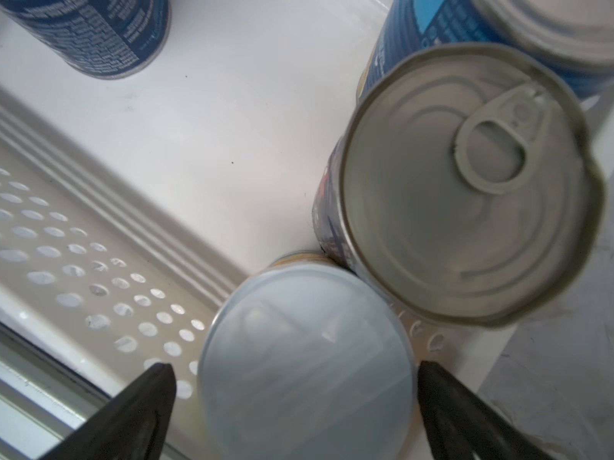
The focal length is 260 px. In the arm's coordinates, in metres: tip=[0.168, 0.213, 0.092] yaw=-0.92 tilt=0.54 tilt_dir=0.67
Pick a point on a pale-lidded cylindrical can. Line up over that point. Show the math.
Pale-lidded cylindrical can: pixel (305, 342)
Where the gripper would land: (299, 376)
Gap right in the picture ≈ 0.002 m
Gap up in the picture ≈ 0.013 m
Picture right, in the arm's axes = (cos(yaw), sin(yaw)) = (cos(-0.92), sin(-0.92)) = (0.606, -0.796)
Picture up, in the arm's axes = (-sin(yaw), cos(yaw)) = (0.796, 0.606)
Move = gap right × picture right + gap up × picture up = 0.002 × (0.606, -0.796) + 0.013 × (0.796, 0.606) = (0.012, 0.006) m
Goal = tip + move = (0.168, 0.213) + (0.012, 0.006) = (0.180, 0.219) m
Distance to move = √(0.012² + 0.006²) = 0.013 m
Lined up already (within 0.02 m)? 0.013 < 0.02, so yes
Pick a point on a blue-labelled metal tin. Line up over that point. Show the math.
Blue-labelled metal tin: pixel (464, 187)
Where the gripper would land: (299, 376)
Gap right in the picture ≈ 0.047 m
Gap up in the picture ≈ 0.060 m
Picture right, in the arm's axes = (cos(yaw), sin(yaw)) = (cos(-0.92), sin(-0.92)) = (0.606, -0.796)
Picture up, in the arm's axes = (-sin(yaw), cos(yaw)) = (0.796, 0.606)
Move = gap right × picture right + gap up × picture up = 0.047 × (0.606, -0.796) + 0.060 × (0.796, 0.606) = (0.076, -0.001) m
Goal = tip + move = (0.168, 0.213) + (0.076, -0.001) = (0.244, 0.212) m
Distance to move = √(0.076² + (-0.001)²) = 0.076 m
Lined up already (within 0.02 m)? 0.076 ≥ 0.02, so no
